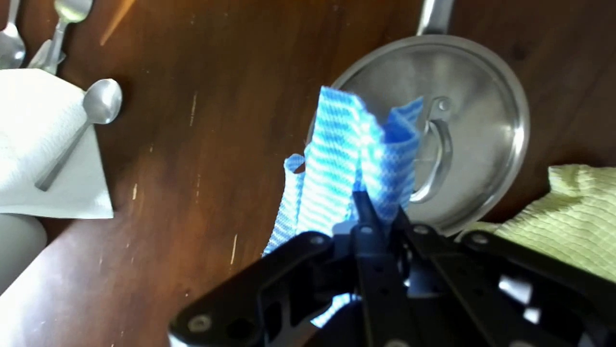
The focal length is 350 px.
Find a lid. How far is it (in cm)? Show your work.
Position in the image: (485, 130)
Edge pixels: (399, 40), (496, 203)
Size in pixels = sqrt((496 - 399)^2 + (203 - 40)^2) = 190 px
Real size: about 16.5 cm
Depth = focal length * real size / size in pixels = 350 * 16.5 / 190 = 30.4 cm
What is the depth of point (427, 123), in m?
0.291
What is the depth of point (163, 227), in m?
0.418
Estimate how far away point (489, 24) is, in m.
0.350
